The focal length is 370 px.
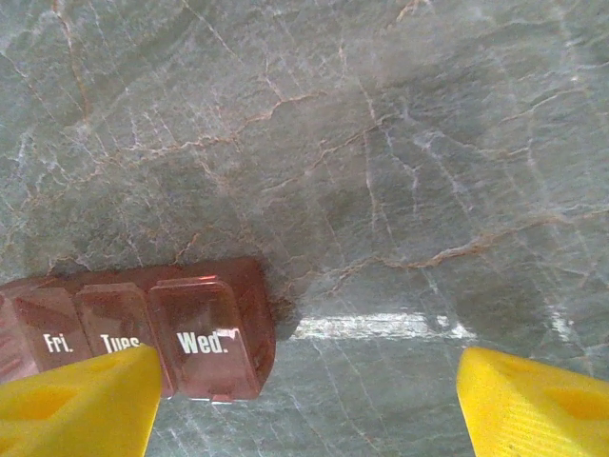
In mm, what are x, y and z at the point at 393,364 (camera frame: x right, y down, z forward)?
(27, 44, 117)

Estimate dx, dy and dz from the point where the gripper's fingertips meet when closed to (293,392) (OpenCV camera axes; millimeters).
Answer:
(-6, 24, 38)

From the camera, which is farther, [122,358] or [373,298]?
[373,298]

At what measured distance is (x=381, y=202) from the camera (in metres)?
0.105

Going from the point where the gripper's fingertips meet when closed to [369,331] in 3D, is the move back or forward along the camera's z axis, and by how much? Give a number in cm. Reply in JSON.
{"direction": "forward", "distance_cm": 2.3}

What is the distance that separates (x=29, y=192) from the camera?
0.141 m

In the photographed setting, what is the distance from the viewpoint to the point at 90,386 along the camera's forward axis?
0.070 m

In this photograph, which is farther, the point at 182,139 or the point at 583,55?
the point at 182,139

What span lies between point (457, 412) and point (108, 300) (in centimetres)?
11.4

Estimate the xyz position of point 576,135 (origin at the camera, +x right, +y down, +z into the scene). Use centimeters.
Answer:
(6.4, -2.1, 8.8)

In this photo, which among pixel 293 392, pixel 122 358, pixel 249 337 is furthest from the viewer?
pixel 293 392

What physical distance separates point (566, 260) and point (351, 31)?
3.19 inches

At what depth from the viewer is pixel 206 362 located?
10.9cm

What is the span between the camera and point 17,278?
0.155 m

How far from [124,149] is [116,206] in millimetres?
21

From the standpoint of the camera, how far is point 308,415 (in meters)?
0.132

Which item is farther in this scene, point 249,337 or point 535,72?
point 249,337

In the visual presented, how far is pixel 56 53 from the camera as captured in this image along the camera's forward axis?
121 millimetres

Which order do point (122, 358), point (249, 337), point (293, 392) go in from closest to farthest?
point (122, 358) → point (249, 337) → point (293, 392)

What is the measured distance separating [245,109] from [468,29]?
0.061 meters

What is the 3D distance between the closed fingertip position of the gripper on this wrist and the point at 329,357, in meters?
0.032

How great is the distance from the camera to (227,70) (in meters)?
0.107

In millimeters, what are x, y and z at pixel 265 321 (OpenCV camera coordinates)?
(-14, 31, 119)

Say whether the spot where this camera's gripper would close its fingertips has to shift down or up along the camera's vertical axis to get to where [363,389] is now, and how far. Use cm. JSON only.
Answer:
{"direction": "down", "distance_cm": 1.9}

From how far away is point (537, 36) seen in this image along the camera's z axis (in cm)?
8.5

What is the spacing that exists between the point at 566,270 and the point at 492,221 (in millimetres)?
23
